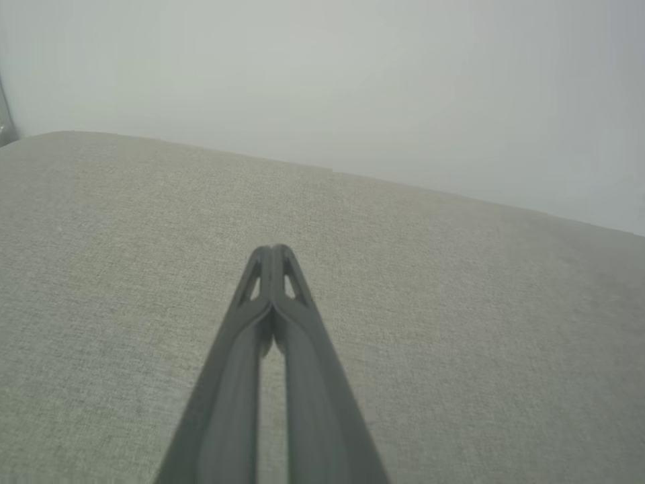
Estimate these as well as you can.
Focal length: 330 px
front-most of the spot at pixel 317,191, the spot at pixel 542,124 ... spot at pixel 317,191
3D dist the spot at pixel 445,32 to the spot at pixel 558,221 (centimeters) ... 36.2
est. distance the spot at pixel 317,191 to the spot at pixel 542,124 (centimeters) ... 51.6
the spot at pixel 23,370 / the spot at pixel 471,231 distance (centimeters) ... 43.4
sensor-to-spot at pixel 552,328 distance (centimeters) ... 29.8
more distant: the spot at pixel 445,32 or the spot at pixel 23,370 ... spot at pixel 445,32
estimated depth of the spot at pixel 558,221 (centimeters) ... 51.5
sensor-to-spot at pixel 471,231 distance (centimeters) ... 40.9
